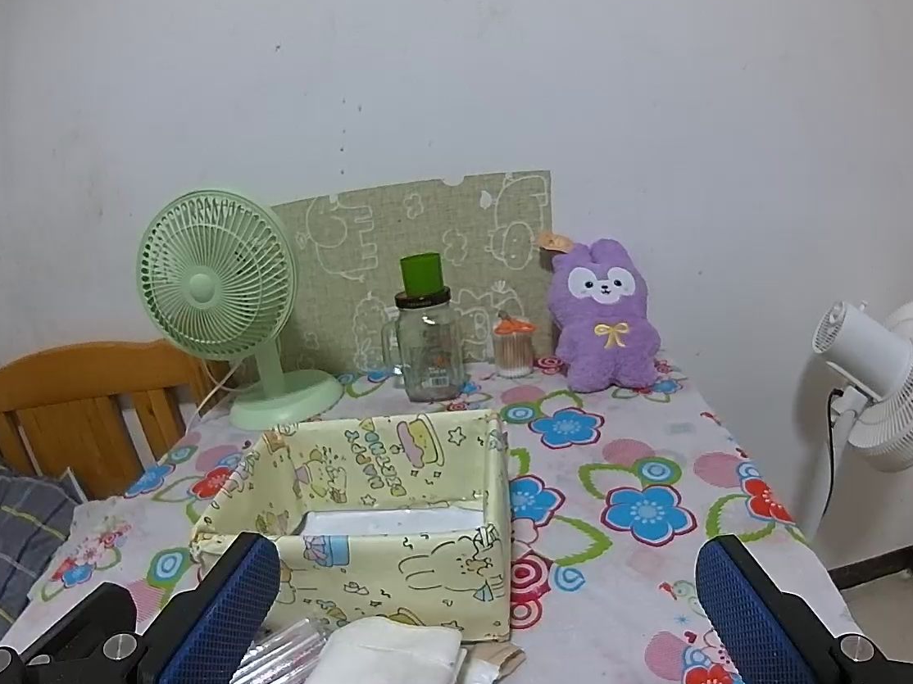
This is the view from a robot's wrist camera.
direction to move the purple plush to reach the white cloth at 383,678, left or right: left
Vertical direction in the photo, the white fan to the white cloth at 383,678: down.
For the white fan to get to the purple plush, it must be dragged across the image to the left.
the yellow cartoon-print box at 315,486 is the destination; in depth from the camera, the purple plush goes closer
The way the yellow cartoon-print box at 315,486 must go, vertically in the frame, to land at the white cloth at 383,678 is down.
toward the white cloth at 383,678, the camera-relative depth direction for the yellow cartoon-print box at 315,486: closer
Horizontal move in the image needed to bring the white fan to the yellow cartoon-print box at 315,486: left.
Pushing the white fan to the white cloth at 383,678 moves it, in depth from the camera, closer
